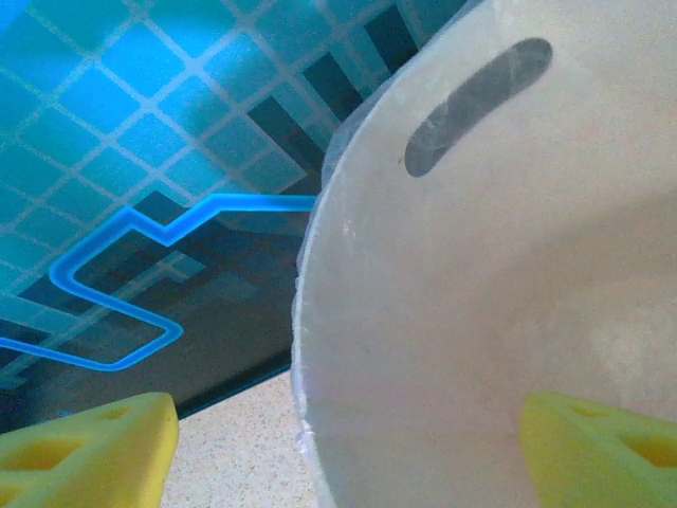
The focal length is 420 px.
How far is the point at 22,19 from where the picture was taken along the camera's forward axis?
196 millimetres

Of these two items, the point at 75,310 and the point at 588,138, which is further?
the point at 75,310

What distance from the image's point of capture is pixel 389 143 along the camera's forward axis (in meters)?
0.201

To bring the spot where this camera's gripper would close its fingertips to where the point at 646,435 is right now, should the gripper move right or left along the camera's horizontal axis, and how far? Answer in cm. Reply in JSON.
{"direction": "right", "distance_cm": 5.1}

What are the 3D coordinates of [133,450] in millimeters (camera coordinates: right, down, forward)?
(-38, 35, 75)

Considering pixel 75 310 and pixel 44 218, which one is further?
pixel 75 310

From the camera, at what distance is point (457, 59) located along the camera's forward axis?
0.189 meters

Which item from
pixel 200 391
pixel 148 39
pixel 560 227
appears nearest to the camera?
pixel 148 39

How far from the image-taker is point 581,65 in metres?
0.192

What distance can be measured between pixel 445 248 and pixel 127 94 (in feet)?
0.682

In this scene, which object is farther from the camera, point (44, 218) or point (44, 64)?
point (44, 218)

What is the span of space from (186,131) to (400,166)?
5.44 inches

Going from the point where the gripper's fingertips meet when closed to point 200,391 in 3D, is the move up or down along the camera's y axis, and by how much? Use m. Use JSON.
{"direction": "down", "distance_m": 0.144}

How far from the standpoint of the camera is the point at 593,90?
0.202 metres

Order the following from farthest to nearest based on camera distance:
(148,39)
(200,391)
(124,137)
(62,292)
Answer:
(200,391)
(62,292)
(124,137)
(148,39)

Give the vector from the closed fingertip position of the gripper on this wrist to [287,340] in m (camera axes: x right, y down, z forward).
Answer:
(-0.064, 0.062, 0.398)

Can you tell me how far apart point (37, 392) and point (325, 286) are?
48.6 centimetres

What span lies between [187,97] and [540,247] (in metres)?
0.251

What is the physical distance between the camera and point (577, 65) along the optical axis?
0.193 m

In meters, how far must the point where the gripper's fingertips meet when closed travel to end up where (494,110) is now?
0.180

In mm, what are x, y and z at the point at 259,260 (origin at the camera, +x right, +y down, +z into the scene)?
(-72, 2, 370)

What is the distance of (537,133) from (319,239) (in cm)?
14.4

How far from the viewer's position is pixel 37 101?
0.226 meters

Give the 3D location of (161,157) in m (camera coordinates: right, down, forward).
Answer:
(-0.117, -0.066, 0.269)

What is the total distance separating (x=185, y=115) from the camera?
0.249 metres

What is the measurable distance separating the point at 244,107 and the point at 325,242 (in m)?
0.126

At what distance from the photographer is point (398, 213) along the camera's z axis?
226mm
